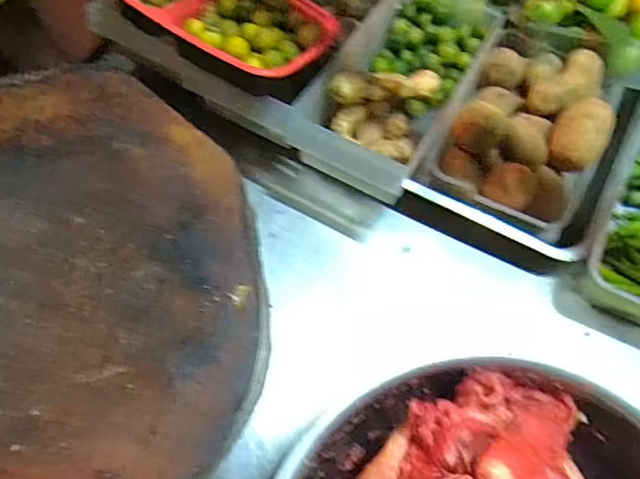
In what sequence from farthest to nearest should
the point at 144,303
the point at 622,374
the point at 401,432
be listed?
the point at 622,374
the point at 144,303
the point at 401,432

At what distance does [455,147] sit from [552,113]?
114 millimetres

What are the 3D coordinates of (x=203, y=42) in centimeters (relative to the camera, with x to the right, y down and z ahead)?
(-10.6, -17.9, 50.4)

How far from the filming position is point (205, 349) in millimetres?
477

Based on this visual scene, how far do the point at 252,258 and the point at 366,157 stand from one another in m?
0.148

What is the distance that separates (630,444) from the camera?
447 mm

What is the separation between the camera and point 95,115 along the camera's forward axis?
0.560 m

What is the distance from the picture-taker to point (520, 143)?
56.9 cm

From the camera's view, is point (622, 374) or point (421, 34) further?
point (421, 34)

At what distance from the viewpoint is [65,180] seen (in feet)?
1.766

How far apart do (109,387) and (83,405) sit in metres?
0.025

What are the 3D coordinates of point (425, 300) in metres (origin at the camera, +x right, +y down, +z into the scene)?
(0.124, 0.072, 0.625)

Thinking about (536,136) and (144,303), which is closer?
(144,303)

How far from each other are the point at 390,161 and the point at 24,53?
484 millimetres

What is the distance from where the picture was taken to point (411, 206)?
0.610 metres

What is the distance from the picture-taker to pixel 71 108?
56.5cm

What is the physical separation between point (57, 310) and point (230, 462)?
22.0 cm

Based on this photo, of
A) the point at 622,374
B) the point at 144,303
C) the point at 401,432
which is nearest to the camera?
the point at 401,432

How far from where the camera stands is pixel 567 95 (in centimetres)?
58.1

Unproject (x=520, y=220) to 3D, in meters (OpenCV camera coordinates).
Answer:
(0.213, -0.020, 0.567)

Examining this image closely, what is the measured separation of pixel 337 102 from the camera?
0.552 m

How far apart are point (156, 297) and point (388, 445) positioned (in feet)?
0.804

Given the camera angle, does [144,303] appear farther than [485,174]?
No
